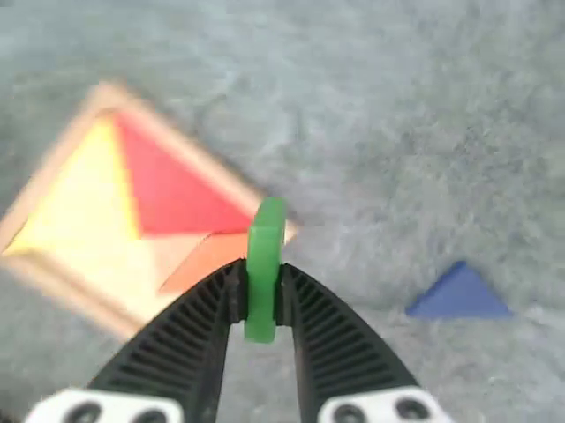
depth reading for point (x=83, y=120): 7.8 inches.
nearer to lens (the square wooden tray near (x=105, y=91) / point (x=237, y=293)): Point (x=237, y=293).
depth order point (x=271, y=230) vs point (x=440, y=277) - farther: Point (x=440, y=277).
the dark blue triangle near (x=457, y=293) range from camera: 9.6 inches.
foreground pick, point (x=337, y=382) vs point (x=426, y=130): Point (x=337, y=382).
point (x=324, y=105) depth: 8.3 inches.
